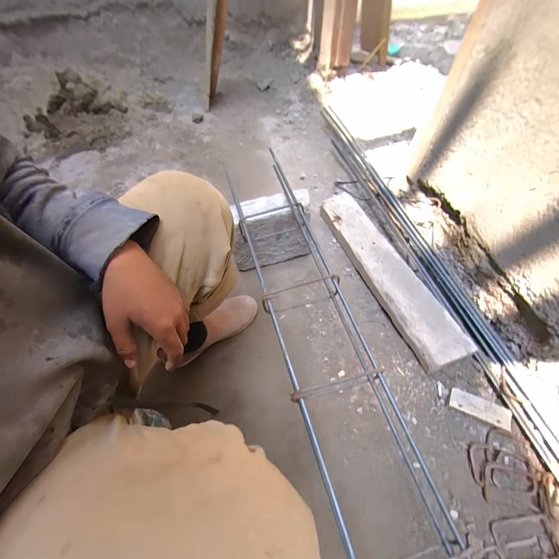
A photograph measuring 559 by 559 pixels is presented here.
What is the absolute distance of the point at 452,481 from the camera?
19.76 inches

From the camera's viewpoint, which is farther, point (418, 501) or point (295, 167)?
point (295, 167)

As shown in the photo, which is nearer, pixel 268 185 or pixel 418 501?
pixel 418 501

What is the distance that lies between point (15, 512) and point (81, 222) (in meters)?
0.254

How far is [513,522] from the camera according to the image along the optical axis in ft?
1.540

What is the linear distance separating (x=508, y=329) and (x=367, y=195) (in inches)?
21.74

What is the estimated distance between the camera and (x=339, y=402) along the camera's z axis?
60.5 cm

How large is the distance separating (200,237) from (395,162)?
40.73 inches

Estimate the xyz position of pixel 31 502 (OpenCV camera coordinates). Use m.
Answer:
(-0.197, 0.177, 0.211)

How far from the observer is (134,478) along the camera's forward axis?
0.196 metres

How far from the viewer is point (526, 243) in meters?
0.493

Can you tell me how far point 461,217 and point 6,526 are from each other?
847mm

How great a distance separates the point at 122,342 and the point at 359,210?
2.425ft

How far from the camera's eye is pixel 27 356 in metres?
0.226

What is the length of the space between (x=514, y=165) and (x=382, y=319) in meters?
0.409

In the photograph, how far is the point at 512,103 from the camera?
467mm

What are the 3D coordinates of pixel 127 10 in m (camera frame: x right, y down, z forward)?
(-0.753, -1.332, 1.321)

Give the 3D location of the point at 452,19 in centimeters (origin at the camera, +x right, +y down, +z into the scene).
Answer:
(96.4, -144.7, 148.4)

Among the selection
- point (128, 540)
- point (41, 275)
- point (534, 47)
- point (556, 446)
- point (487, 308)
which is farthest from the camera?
point (487, 308)

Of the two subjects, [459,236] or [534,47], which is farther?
[459,236]

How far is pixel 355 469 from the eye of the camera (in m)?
0.536

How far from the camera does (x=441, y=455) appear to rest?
52.4 cm

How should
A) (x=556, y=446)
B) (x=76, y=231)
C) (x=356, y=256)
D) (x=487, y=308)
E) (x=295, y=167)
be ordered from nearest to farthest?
1. (x=76, y=231)
2. (x=556, y=446)
3. (x=487, y=308)
4. (x=356, y=256)
5. (x=295, y=167)
